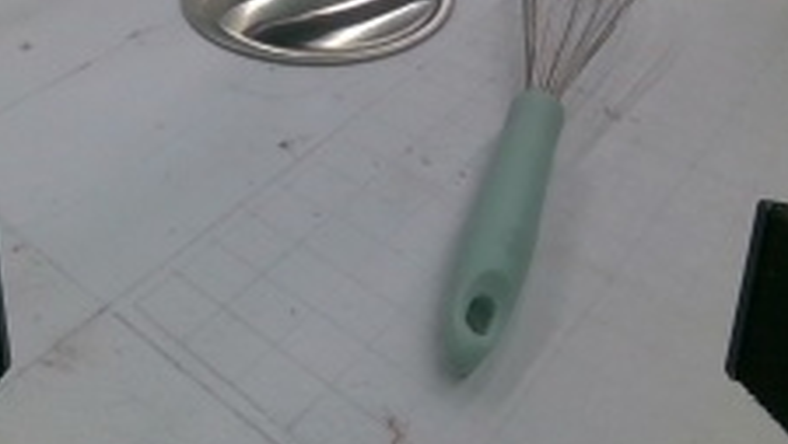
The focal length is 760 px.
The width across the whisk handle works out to 2.3 cm.
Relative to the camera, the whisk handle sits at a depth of 25.7 cm.
